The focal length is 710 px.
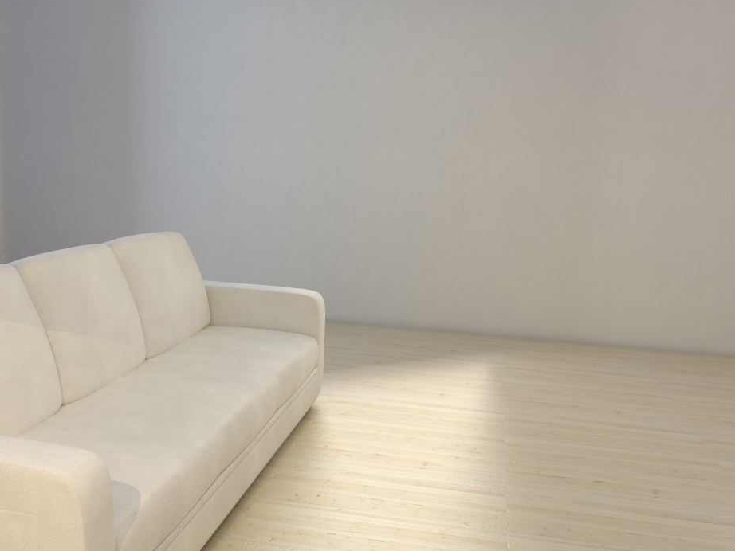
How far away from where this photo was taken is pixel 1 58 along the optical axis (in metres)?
5.48

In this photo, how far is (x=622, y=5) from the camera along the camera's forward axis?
15.2 feet

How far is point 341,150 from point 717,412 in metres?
2.94

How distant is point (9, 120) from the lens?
18.2 ft

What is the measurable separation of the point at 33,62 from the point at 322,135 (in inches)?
93.1

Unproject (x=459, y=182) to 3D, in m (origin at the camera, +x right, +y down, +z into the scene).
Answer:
(0.65, -0.65, 5.01)

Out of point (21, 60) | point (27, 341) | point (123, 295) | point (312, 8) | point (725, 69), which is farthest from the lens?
point (21, 60)

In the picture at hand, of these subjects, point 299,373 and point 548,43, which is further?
point 548,43

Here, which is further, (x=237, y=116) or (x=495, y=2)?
(x=237, y=116)

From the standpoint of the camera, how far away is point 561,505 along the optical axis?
2615 mm

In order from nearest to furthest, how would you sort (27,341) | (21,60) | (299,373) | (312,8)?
1. (27,341)
2. (299,373)
3. (312,8)
4. (21,60)

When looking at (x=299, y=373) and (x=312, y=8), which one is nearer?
(x=299, y=373)

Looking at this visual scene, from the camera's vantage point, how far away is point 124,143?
541 centimetres

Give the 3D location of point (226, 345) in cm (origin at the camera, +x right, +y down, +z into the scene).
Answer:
(-63, 31, 311)

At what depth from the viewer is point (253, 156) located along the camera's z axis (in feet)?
17.2

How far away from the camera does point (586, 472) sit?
2.90 m

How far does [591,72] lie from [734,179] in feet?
3.84

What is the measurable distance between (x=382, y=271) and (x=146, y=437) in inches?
128

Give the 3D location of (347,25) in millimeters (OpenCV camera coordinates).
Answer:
(-143, -1754, 4975)

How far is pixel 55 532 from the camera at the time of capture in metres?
1.49

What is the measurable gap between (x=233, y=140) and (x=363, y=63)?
3.65 feet

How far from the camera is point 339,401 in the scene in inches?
142

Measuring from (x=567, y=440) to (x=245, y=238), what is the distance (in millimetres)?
2996
